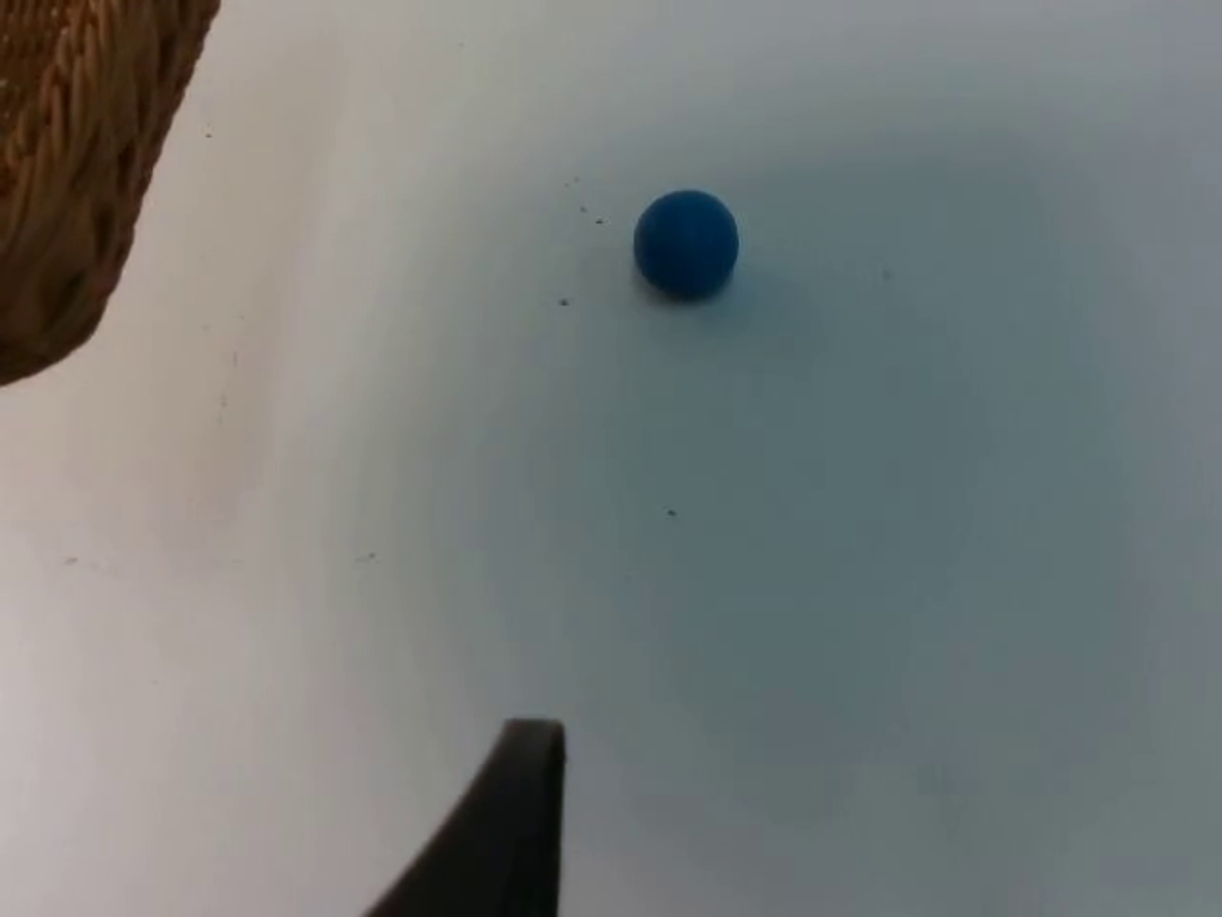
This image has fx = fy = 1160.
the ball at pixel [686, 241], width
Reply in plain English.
Somewhere near 4.3 centimetres.

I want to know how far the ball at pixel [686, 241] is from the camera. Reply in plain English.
The depth is 46.1 centimetres.

